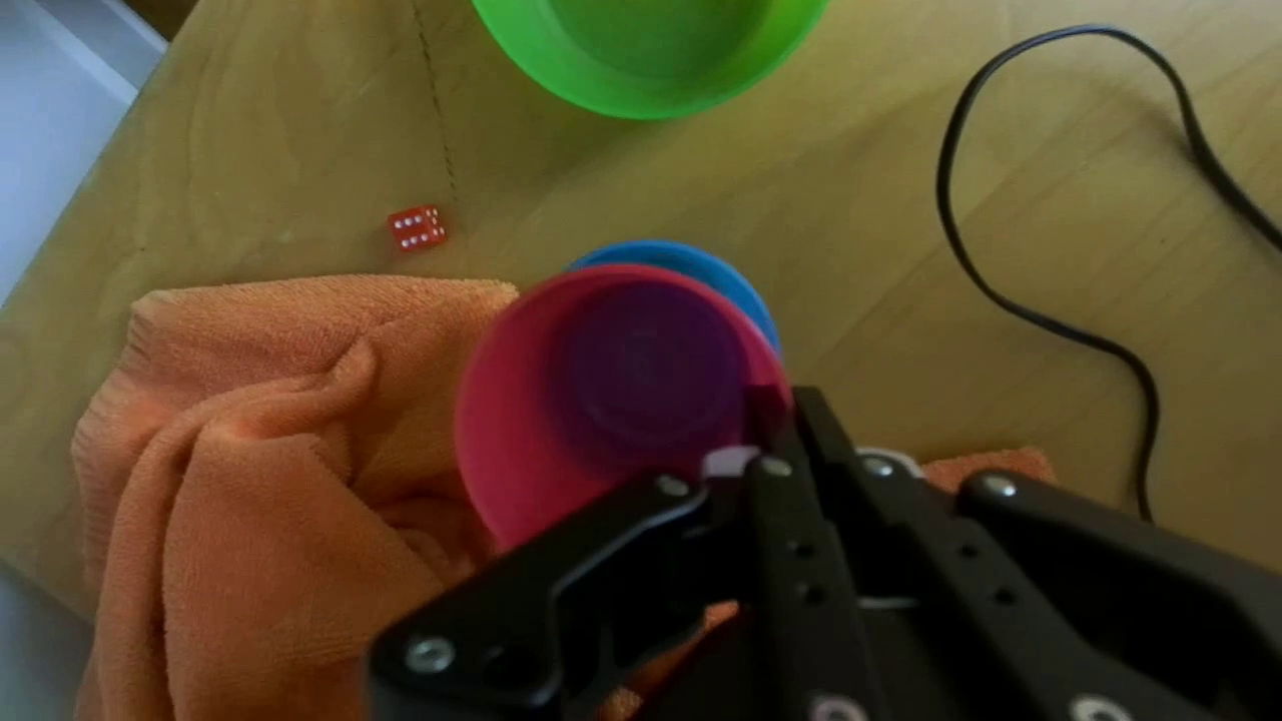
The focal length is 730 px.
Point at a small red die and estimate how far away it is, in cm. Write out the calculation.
Position in the image: (417, 228)
Opposite edges: (393, 236), (443, 221)
Size in pixels = √((443 − 393)² + (236 − 221)²) = 52 px
True size ≈ 1.9 cm
Distance from the camera = focal length × true size ÷ size in pixels = 730 × 1.9 ÷ 52 = 26.7 cm
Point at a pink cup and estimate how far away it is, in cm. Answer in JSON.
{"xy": [541, 412], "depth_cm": 19.5}
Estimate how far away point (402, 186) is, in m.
0.288
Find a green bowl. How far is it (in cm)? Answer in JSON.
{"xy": [652, 50], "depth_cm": 26.6}
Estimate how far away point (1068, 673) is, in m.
0.073
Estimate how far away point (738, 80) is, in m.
0.236
